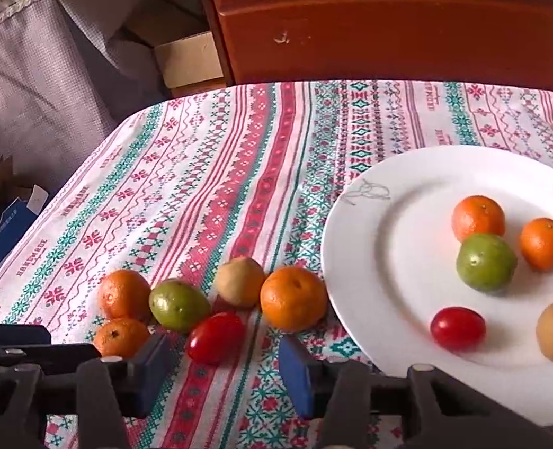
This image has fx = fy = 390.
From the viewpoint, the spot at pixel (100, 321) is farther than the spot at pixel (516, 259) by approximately 42 millimetres.
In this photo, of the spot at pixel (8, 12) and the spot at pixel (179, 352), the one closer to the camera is the spot at pixel (179, 352).
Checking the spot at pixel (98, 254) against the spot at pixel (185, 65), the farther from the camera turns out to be the spot at pixel (185, 65).
